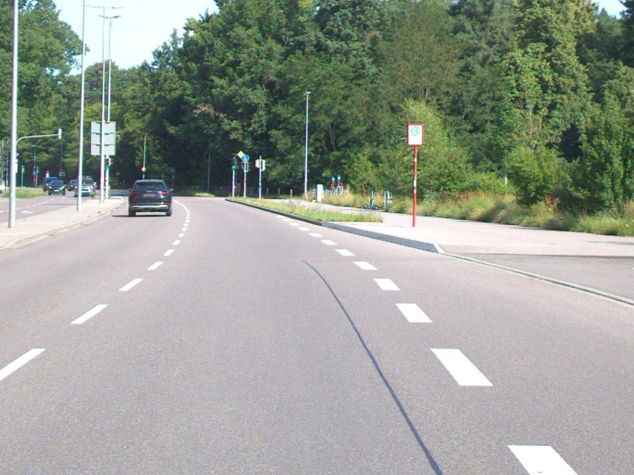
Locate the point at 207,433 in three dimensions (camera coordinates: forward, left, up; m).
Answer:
(10.79, 0.64, -1.15)

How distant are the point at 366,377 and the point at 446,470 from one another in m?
4.47

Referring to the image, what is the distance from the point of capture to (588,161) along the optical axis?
62289 mm

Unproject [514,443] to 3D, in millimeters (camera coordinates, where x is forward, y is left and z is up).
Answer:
(10402, -1118, -1164)

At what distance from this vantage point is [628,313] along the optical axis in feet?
66.9

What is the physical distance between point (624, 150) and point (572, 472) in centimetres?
5202

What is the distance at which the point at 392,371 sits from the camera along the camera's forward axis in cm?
1414

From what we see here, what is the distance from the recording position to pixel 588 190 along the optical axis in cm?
6289

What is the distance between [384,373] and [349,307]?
22.4 ft

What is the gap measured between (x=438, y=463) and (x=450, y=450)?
430 mm

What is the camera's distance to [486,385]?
43.6 feet

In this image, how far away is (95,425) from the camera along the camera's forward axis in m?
11.2

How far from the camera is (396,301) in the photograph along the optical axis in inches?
858

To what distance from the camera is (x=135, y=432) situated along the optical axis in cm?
1086

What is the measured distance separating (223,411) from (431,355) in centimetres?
398

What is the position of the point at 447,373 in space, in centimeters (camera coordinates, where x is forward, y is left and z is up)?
(1406, -100, -104)

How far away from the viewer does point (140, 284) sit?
25.2 metres

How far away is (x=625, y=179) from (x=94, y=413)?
50.2m
